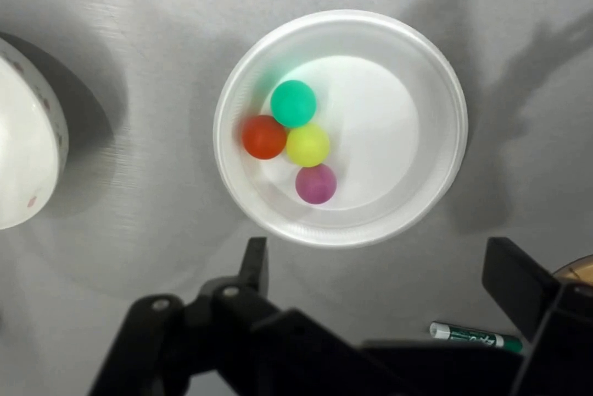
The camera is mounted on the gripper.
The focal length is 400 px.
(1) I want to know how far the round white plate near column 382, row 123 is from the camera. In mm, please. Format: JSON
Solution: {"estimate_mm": 369}
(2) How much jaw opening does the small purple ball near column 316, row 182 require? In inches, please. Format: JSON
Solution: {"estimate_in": 1.5}
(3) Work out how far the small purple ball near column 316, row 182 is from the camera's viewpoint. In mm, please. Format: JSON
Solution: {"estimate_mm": 364}
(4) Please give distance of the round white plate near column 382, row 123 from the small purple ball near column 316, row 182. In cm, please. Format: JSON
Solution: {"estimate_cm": 8.2}
